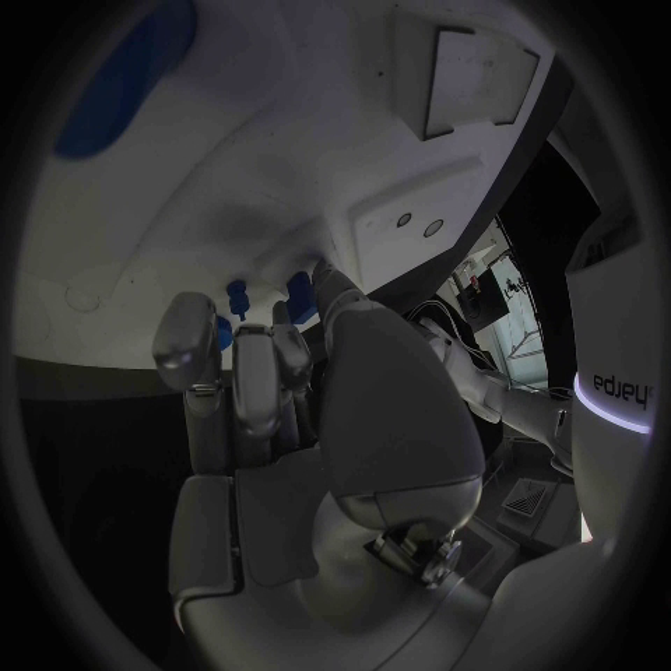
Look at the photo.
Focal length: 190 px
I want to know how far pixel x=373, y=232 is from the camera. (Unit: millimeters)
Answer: ~128 mm
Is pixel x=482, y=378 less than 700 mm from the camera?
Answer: yes
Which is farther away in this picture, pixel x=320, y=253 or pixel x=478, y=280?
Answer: pixel x=478, y=280
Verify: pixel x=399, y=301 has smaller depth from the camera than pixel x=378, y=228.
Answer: no
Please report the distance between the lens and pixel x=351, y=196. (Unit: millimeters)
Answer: ~97 mm
